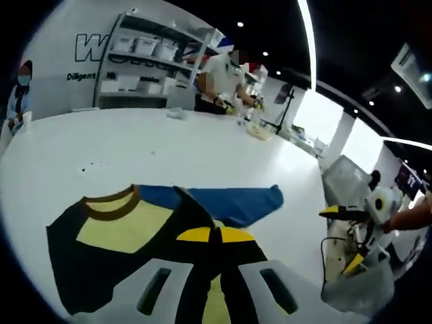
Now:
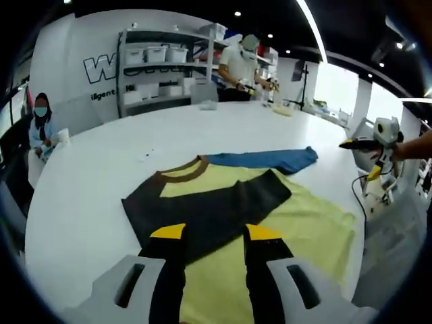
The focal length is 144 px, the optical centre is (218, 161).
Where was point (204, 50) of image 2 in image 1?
[195, 53]
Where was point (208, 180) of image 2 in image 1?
[132, 226]
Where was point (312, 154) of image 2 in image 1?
[278, 196]
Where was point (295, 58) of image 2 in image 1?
[283, 80]
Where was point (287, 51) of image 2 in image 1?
[278, 72]
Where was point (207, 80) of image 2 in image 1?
[189, 84]
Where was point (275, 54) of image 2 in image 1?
[265, 72]
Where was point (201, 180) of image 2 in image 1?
[124, 224]
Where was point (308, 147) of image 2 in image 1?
[275, 186]
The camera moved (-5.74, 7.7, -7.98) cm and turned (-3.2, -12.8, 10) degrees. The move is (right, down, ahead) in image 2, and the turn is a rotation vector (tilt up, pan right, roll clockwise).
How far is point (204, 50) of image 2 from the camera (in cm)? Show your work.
In image 1: (195, 53)
Lens distortion: too large to triangulate
Depth by eye ≈ 242.2 cm
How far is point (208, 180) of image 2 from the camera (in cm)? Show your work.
In image 1: (132, 226)
Lens distortion: too large to triangulate
Depth by eye ≈ 30.6 cm
